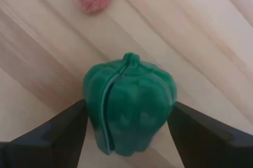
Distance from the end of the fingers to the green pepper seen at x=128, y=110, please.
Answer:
It's 2.8 cm.
